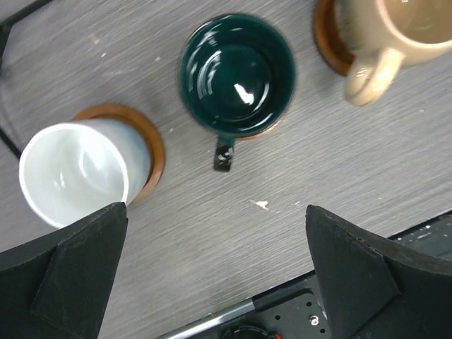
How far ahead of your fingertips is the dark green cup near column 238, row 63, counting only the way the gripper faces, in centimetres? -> Roughly 18.9 centimetres.
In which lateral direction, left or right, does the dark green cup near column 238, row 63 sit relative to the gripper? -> Should be right.
